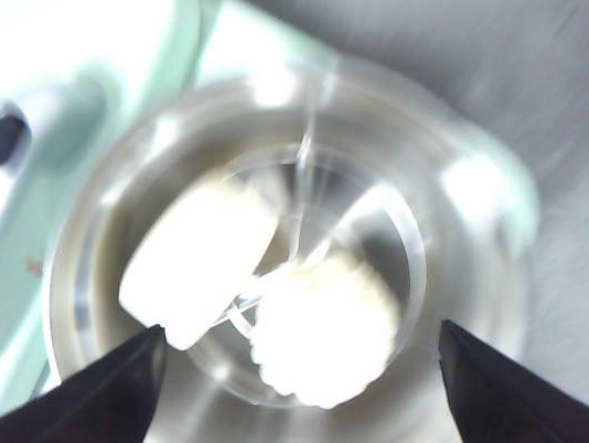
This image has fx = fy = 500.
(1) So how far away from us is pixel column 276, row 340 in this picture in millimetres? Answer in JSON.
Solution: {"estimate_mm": 189}
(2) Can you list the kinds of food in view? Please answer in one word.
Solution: Buns
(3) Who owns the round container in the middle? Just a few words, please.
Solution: Can't tell from the photo.
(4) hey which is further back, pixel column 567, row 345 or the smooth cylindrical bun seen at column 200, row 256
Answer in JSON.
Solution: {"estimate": "pixel column 567, row 345"}
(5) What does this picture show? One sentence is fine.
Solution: Two white, bun-like pieces sit in a round, shiny metal container, with pale green parts beside it and dark gripper tips at the lower edges.
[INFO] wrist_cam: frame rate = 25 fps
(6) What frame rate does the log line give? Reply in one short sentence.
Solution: The log gives a frame rate of 25 fps.
